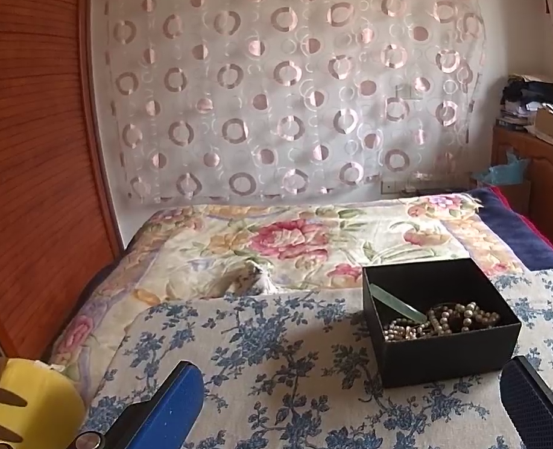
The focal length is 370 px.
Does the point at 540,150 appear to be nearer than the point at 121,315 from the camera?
No

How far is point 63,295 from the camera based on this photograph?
3.149ft

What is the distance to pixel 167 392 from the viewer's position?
8.9 centimetres

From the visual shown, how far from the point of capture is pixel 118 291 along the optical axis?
0.92 meters

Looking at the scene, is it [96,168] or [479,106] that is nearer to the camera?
[96,168]

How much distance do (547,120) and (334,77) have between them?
120.2 cm

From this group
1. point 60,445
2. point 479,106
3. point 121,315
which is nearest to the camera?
point 60,445

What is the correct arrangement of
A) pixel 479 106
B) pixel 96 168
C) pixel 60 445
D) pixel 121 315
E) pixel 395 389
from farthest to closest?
pixel 479 106 > pixel 96 168 > pixel 121 315 > pixel 60 445 > pixel 395 389

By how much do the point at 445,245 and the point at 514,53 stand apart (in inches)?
65.70

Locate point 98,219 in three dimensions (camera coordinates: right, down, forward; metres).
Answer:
(-0.648, -0.030, 1.235)

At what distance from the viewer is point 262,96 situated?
2036 mm

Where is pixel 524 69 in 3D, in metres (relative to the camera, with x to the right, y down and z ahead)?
(1.528, -1.067, 1.853)

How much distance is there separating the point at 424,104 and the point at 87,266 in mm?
1920

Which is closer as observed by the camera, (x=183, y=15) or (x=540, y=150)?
(x=540, y=150)

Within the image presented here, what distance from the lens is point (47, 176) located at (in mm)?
931

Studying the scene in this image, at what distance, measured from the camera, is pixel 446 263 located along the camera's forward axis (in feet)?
1.23

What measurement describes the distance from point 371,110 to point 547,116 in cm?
100.4

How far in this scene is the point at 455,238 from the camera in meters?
1.14

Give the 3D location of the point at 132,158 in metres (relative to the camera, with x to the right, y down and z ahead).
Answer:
(-0.903, -0.416, 2.169)

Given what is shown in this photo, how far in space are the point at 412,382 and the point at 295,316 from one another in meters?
0.16

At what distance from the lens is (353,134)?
6.905ft

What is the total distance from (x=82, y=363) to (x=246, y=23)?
73.44 inches

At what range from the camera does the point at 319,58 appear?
1947 millimetres
